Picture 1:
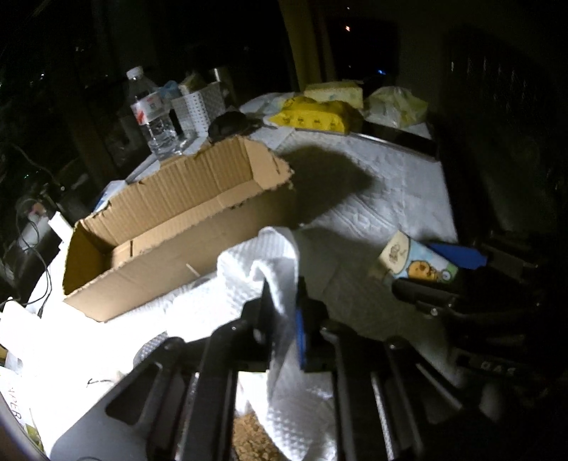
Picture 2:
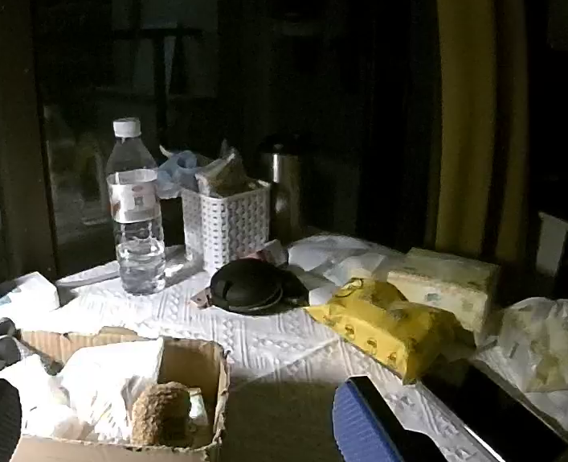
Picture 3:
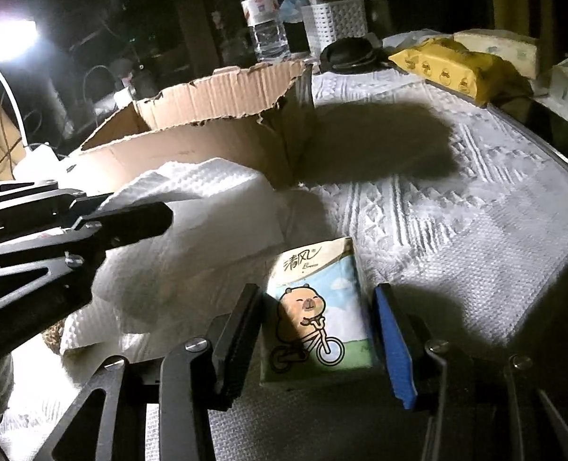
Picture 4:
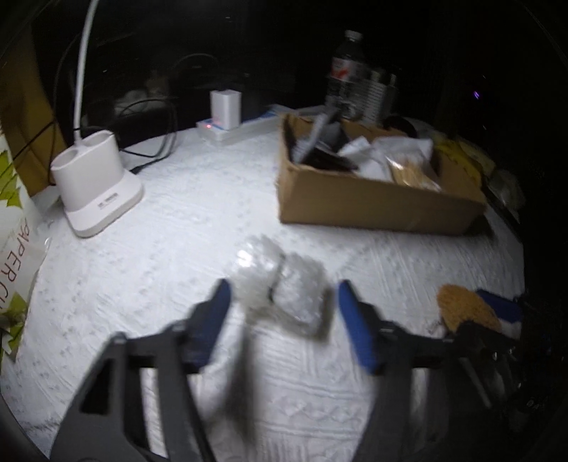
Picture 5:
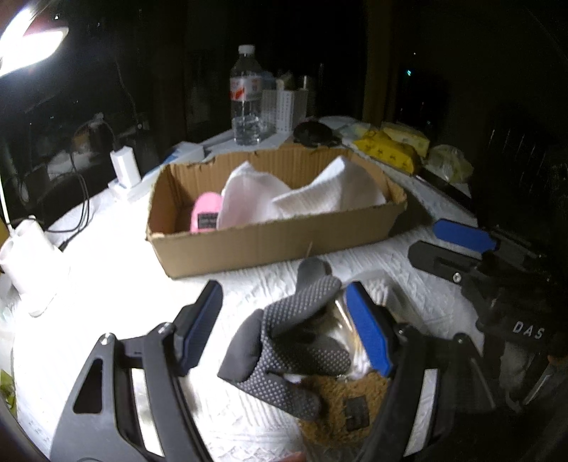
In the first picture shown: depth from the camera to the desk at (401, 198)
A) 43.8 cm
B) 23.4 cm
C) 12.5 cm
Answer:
B
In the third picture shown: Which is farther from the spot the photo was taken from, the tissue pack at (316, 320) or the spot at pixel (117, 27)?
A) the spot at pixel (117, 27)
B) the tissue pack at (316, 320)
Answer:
A
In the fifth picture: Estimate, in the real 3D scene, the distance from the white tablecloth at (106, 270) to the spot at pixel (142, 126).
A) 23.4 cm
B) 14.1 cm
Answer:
A
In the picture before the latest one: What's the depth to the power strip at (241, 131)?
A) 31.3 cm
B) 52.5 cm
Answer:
A
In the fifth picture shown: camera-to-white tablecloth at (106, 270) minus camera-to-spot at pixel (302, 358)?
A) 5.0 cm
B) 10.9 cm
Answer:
A
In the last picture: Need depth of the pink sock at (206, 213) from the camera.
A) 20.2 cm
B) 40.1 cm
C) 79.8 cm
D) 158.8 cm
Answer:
A
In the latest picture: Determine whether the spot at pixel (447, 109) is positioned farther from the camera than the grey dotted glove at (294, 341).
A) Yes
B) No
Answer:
A
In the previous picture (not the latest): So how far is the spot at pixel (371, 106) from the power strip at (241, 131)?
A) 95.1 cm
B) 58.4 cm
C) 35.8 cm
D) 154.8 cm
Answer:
C
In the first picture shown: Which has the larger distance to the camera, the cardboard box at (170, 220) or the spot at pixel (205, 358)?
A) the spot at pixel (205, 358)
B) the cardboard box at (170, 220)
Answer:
B
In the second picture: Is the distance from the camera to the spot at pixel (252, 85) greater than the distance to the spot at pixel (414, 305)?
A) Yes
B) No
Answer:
A
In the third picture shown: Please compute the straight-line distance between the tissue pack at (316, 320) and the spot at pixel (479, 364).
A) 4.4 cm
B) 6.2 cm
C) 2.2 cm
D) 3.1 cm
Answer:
B
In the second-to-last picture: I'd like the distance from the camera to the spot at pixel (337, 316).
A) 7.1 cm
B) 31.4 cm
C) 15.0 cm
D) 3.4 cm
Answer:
C
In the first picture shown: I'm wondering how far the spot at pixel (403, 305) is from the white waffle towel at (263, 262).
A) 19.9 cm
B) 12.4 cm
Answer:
B
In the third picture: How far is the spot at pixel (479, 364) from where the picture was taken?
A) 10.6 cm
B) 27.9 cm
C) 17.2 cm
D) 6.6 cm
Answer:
D
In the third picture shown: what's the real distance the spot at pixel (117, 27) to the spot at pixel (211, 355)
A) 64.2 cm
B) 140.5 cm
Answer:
A
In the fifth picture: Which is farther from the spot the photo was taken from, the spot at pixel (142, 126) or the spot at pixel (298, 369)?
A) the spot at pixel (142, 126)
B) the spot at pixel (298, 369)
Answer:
A
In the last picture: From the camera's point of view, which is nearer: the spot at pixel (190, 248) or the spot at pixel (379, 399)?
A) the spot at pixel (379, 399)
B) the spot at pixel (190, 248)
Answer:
A
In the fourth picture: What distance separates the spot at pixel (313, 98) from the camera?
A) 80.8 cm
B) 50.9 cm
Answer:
B
